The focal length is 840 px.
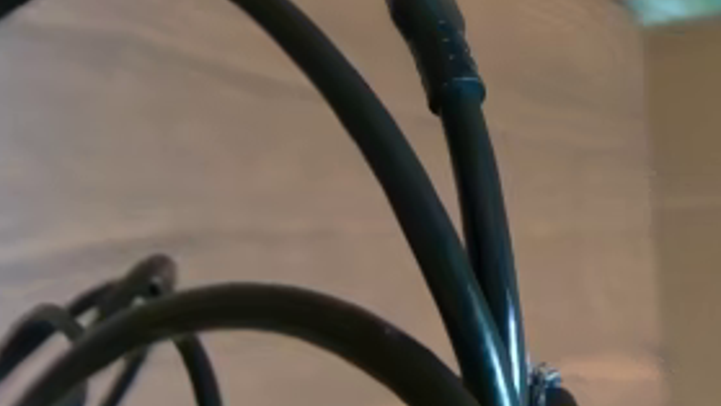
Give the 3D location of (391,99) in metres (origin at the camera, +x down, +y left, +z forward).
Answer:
(-0.074, -0.024, 0.607)

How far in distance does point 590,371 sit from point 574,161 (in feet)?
0.65

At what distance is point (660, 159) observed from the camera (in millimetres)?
920

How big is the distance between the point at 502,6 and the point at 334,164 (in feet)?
0.84

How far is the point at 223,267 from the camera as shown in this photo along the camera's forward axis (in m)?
0.50

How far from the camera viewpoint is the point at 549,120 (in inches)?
30.18

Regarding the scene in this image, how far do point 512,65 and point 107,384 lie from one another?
42.9 centimetres

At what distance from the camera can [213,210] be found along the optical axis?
493 millimetres

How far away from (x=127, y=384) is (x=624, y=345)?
0.55 m

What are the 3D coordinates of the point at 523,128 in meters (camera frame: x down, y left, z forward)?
(-0.066, -0.145, 0.732)

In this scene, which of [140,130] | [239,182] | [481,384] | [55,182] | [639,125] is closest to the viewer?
[481,384]

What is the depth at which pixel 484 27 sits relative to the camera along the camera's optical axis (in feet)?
2.29

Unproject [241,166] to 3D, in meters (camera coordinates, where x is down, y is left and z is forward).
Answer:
(-0.022, 0.066, 0.509)

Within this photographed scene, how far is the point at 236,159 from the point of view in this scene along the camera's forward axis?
0.51 meters

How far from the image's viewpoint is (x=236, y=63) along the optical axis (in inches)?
20.05

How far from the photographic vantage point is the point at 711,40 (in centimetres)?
88.2

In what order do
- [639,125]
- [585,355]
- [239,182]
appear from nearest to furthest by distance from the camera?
1. [239,182]
2. [585,355]
3. [639,125]

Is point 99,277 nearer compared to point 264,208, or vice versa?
point 99,277

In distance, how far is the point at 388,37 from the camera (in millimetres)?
608

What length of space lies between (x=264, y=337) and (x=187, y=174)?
106 mm

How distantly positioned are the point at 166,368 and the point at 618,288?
0.52 metres

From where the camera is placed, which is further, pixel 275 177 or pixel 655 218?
pixel 655 218
